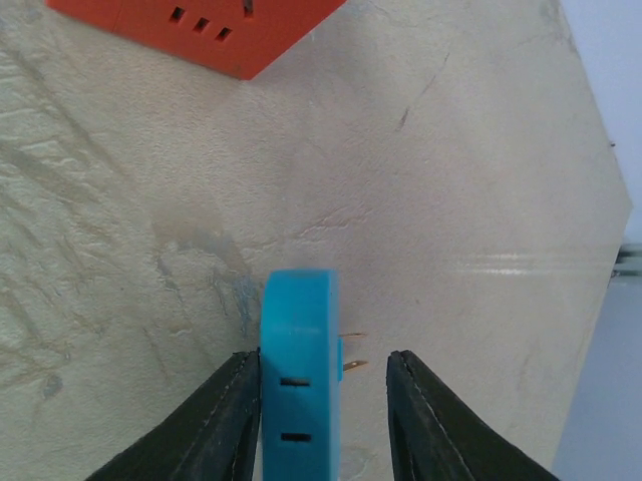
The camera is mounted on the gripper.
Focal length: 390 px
1. What depth does the camera see the spot at column 603, row 103 at, in inches? No need to be exact.
Approx. 13 inches
2. Is the distance from the camera to the spot at column 559, row 420 smaller than the distance from the camera to the spot at column 282, row 26? (yes/no)
No
3. Between the spot at column 114, row 176 and the cyan plug seen at column 298, row 391, how far is it, in inches? No need to be exact.
Approx. 3 inches
